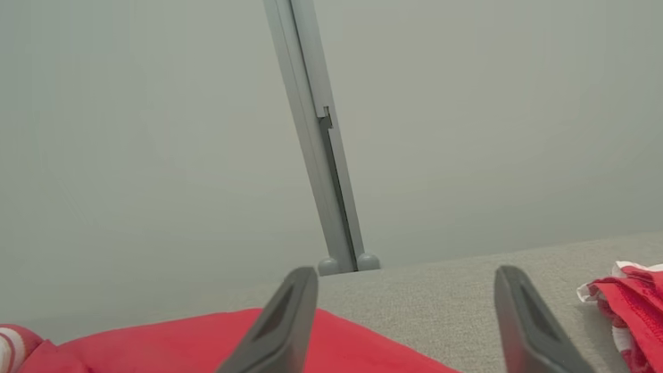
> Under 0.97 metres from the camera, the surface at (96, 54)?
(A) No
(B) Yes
B
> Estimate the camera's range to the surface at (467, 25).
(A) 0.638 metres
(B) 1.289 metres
A
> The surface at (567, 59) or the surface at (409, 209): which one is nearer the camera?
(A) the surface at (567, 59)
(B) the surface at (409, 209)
A
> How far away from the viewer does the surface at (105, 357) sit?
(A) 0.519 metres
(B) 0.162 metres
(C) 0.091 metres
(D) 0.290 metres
D
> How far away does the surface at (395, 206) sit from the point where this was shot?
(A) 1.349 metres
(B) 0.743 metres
B
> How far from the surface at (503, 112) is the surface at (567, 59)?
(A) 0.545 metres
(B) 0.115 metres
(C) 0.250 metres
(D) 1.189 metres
B
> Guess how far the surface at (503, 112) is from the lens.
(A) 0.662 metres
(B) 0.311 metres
A
